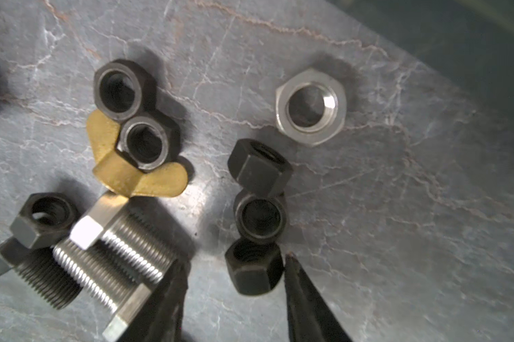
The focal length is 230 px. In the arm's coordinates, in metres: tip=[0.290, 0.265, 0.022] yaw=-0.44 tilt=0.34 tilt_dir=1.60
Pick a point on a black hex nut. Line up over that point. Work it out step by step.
Black hex nut: pixel (253, 268)
Going straight down, the gripper lands at: (240, 277)
Gap right in the image ~ 0.005 m
Gap up in the image ~ 0.008 m
Image right, in the arm's axes = (cos(yaw), sin(yaw)) = (cos(-0.44), sin(-0.44)) = (0.905, -0.426)
Image up, in the arm's axes = (-sin(yaw), cos(yaw)) = (0.426, 0.905)
Move = gap right * image right + gap up * image up = 0.005 * (0.905, -0.426) + 0.008 * (0.426, 0.905) = (0.008, 0.005) m
New position = tip + move = (0.290, 0.265) + (0.008, 0.005) = (0.298, 0.270) m
Length of the move = sqrt(0.008**2 + 0.005**2) = 0.009 m
Lined up already (within 0.02 m)? 0.009 < 0.02, so yes
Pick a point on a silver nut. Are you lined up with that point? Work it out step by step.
Silver nut: pixel (309, 106)
Going straight down, the gripper lands at: (240, 277)
Gap right in the image ~ 0.026 m
Gap up in the image ~ 0.065 m
Image right, in the arm's axes = (cos(yaw), sin(yaw)) = (cos(-0.44), sin(-0.44)) = (0.905, -0.426)
Image up, in the arm's axes = (-sin(yaw), cos(yaw)) = (0.426, 0.905)
Move = gap right * image right + gap up * image up = 0.026 * (0.905, -0.426) + 0.065 * (0.426, 0.905) = (0.051, 0.048) m
New position = tip + move = (0.290, 0.265) + (0.051, 0.048) = (0.341, 0.313) m
Length of the move = sqrt(0.051**2 + 0.048**2) = 0.070 m
Lined up (within 0.02 m)? 0.070 >= 0.02, so no
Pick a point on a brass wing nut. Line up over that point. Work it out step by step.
Brass wing nut: pixel (138, 172)
Going straight down, the gripper lands at: (240, 277)
Gap right in the image ~ -0.042 m
Gap up in the image ~ 0.041 m
Image right, in the arm's axes = (cos(yaw), sin(yaw)) = (cos(-0.44), sin(-0.44)) = (0.905, -0.426)
Image up, in the arm's axes = (-sin(yaw), cos(yaw)) = (0.426, 0.905)
Move = gap right * image right + gap up * image up = -0.042 * (0.905, -0.426) + 0.041 * (0.426, 0.905) = (-0.021, 0.055) m
New position = tip + move = (0.290, 0.265) + (-0.021, 0.055) = (0.269, 0.320) m
Length of the move = sqrt((-0.021)**2 + 0.055**2) = 0.059 m
Lined up already (within 0.02 m)? 0.059 >= 0.02, so no
